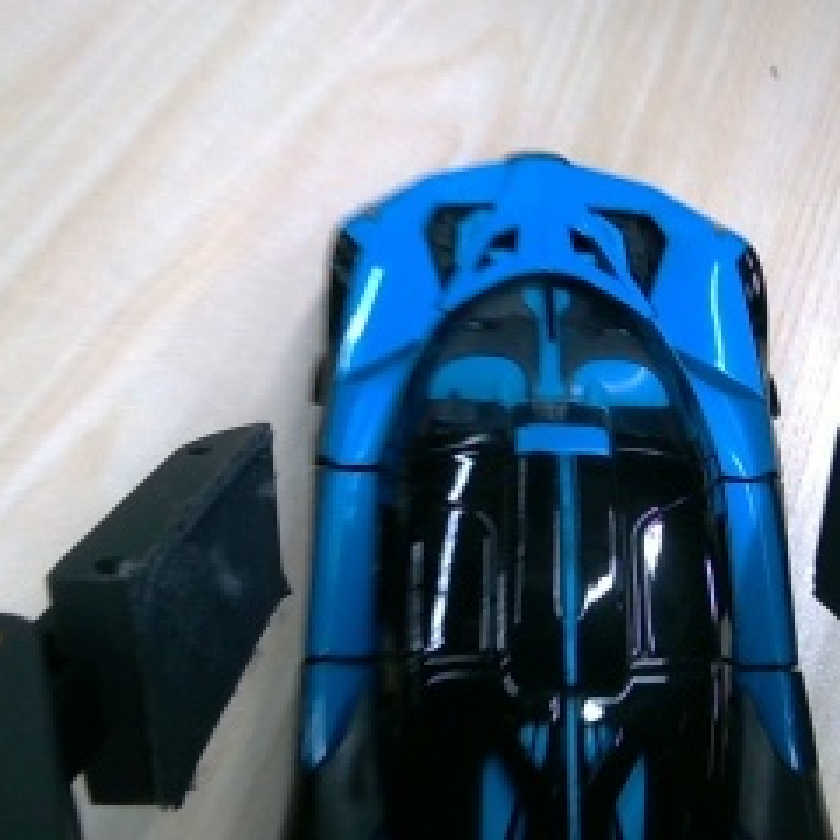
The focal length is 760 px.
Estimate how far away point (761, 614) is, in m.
0.083
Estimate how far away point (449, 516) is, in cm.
8.0
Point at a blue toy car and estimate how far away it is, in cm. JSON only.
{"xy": [551, 684], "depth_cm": 7.2}
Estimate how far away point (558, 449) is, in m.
0.081
